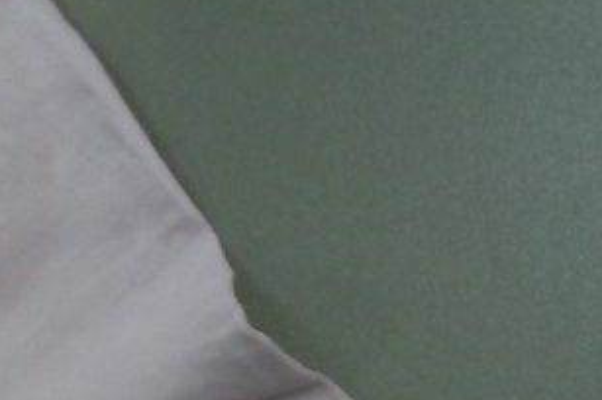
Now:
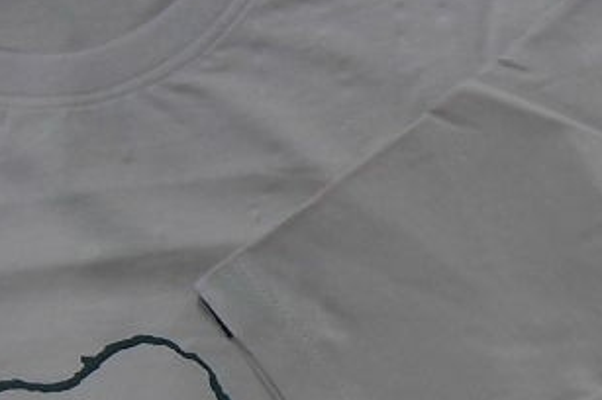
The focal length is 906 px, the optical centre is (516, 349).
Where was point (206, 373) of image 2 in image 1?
out of view
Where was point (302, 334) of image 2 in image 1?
out of view
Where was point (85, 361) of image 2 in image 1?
out of view
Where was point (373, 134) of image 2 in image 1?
out of view
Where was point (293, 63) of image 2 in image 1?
out of view
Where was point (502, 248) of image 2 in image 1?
out of view
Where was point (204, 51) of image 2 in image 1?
out of view
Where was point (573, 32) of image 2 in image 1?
out of view
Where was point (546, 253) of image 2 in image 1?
out of view
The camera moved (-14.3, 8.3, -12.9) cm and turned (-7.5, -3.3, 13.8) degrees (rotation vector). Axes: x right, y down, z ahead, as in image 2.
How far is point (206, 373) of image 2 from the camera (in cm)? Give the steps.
Match in image 1: out of view, so can't triangulate
Depth: about 30.5 cm
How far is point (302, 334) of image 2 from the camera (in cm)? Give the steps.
Match in image 1: out of view, so can't triangulate
Depth: about 30.2 cm
